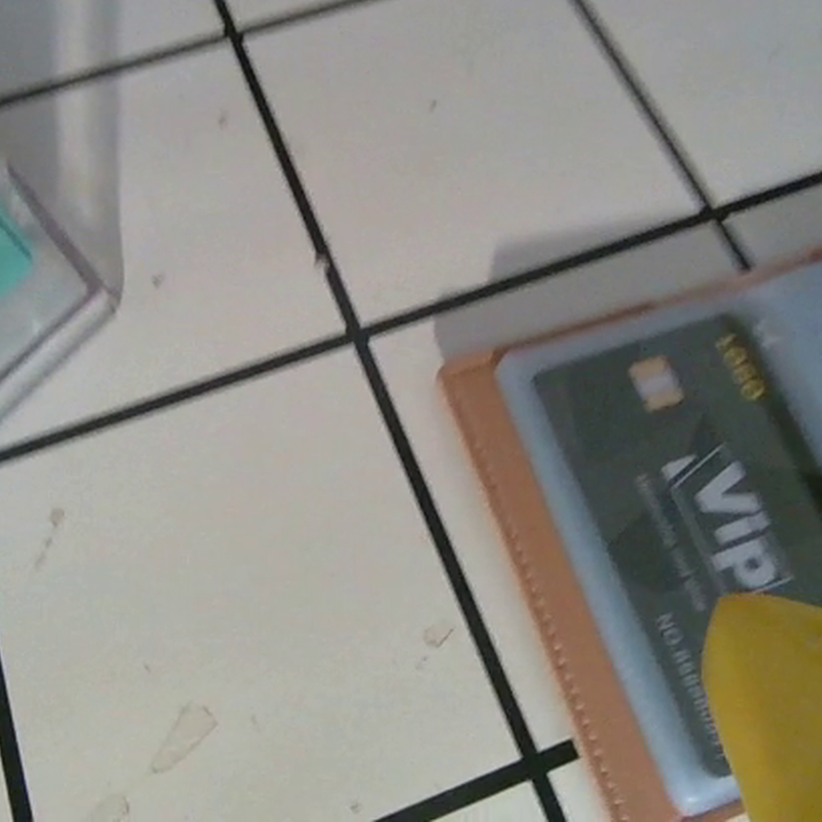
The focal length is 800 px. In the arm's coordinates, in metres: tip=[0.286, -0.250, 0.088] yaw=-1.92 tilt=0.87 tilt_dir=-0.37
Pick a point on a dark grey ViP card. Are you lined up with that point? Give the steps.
Dark grey ViP card: pixel (712, 501)
Where the gripper would land if lowered straight down: (317, 657)
Error right in the picture ≈ 0.083 m
Error up in the picture ≈ 0.030 m
Picture right, in the arm's axes = (cos(yaw), sin(yaw)) = (cos(-1.92), sin(-1.92)) = (-0.342, -0.940)
Picture up, in the arm's axes = (-sin(yaw), cos(yaw)) = (0.940, -0.342)
Move = error right × picture right + error up × picture up = 0.083 × (-0.342, -0.940) + 0.030 × (0.940, -0.342) = (0.000, -0.088) m
Goal = tip + move = (0.286, -0.250) + (0.000, -0.088) = (0.286, -0.338) m
Length of the move = √(0.000² + (-0.088)²) = 0.088 m
Lined up (within 0.02 m)? 0.088 ≥ 0.02, so no
